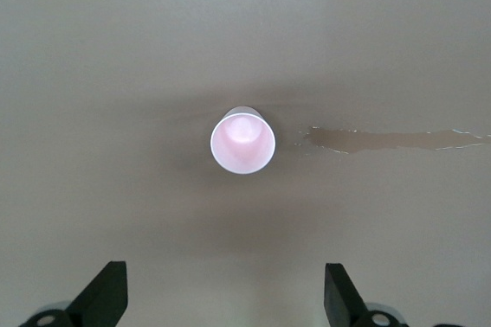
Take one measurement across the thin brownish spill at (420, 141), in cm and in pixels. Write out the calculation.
Physical span ≈ 27.3 cm
Edges: (308, 140), (490, 143)
Apparent span = √((490 - 308)² + (143 - 140)²) = 182 px
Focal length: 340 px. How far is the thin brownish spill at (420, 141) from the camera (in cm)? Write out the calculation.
Distance from the camera = focal length × physical span / apparent span = 340 × 27.3 / 182 = 51.0 cm
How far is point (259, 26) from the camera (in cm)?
43.0
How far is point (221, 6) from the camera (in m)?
0.421
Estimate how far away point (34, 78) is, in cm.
44.3
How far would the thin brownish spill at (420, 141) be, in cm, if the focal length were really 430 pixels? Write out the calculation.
Distance from the camera = focal length × physical span / apparent span = 430 × 27.3 / 182 = 64.5 cm
